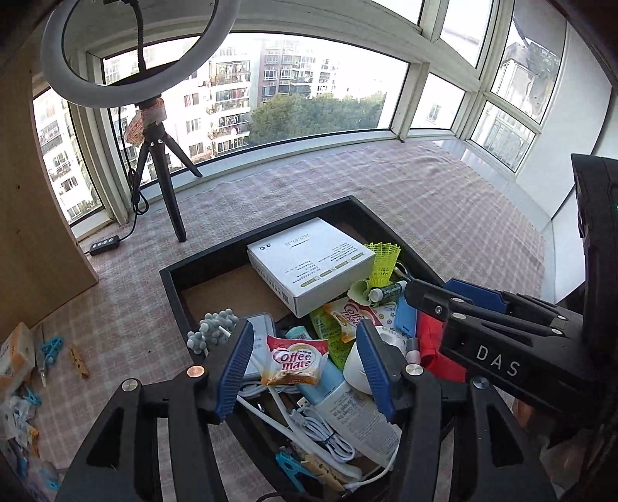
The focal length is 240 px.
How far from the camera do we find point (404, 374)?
72 millimetres

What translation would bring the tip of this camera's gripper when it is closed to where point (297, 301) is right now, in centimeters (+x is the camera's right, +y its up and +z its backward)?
(-0.7, -0.6, -10.9)

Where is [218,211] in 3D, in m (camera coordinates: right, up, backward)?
(-0.155, 0.090, -0.395)

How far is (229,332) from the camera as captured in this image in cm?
21.6

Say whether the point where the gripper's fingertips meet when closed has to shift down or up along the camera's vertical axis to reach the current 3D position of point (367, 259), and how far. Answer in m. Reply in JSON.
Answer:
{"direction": "up", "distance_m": 0.037}

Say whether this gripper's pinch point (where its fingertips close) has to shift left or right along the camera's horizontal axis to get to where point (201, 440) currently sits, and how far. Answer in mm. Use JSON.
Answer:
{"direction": "left", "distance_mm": 27}

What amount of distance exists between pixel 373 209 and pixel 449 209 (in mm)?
234

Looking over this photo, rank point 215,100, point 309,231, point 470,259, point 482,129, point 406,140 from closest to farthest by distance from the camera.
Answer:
point 309,231 → point 215,100 → point 470,259 → point 406,140 → point 482,129

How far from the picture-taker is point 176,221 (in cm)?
32.6

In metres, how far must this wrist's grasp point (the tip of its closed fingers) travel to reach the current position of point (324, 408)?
0.113

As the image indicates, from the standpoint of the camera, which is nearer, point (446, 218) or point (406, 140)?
point (446, 218)

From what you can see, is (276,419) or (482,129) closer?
(276,419)

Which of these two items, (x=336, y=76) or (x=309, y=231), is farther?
(x=336, y=76)

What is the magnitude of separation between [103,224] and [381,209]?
1.827 feet

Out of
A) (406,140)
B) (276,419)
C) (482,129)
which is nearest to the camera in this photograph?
(276,419)

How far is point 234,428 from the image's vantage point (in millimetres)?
166

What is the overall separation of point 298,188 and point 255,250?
21.6cm

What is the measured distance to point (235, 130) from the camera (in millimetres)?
449

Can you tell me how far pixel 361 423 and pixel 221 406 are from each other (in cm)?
16.8

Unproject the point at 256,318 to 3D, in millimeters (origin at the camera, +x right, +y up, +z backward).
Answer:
(-52, -61, -247)

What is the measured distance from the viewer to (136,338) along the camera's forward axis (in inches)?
9.44

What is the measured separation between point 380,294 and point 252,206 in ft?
0.878

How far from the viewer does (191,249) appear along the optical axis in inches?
13.27

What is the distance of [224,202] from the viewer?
1.341 feet

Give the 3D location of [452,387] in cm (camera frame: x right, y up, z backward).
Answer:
(5.3, -4.6, -6.5)

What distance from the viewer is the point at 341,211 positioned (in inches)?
15.26

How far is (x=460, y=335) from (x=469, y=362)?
0.013 metres
